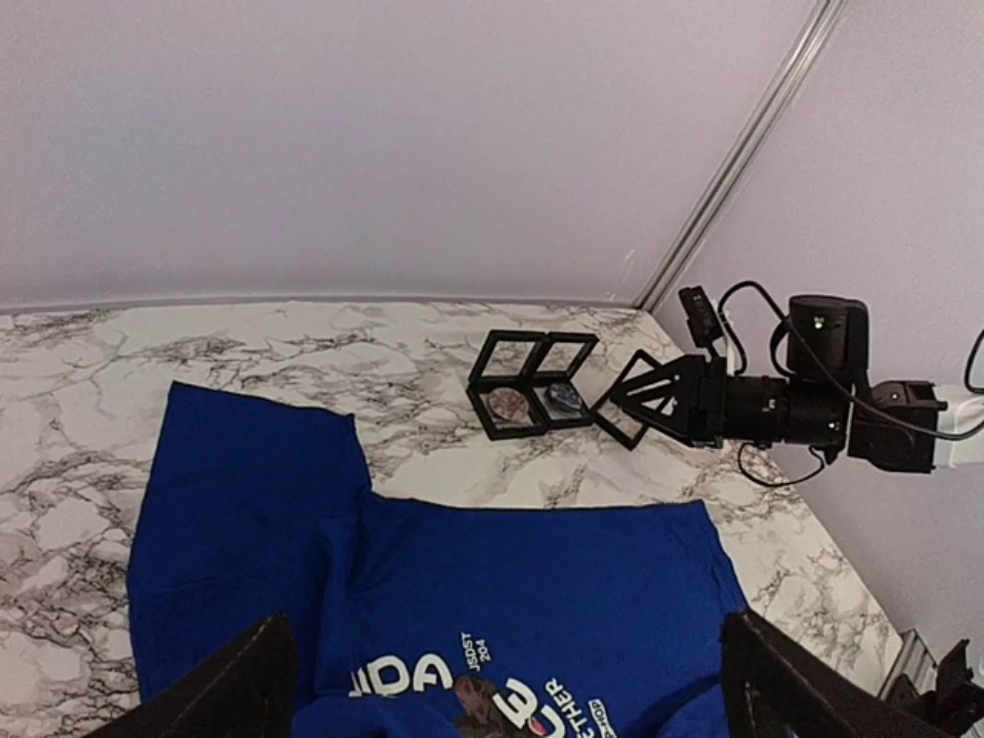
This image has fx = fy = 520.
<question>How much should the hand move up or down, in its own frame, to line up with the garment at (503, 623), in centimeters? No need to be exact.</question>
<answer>down 23 centimetres</answer>
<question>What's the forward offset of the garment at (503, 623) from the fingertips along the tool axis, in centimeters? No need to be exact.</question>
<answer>19 centimetres</answer>
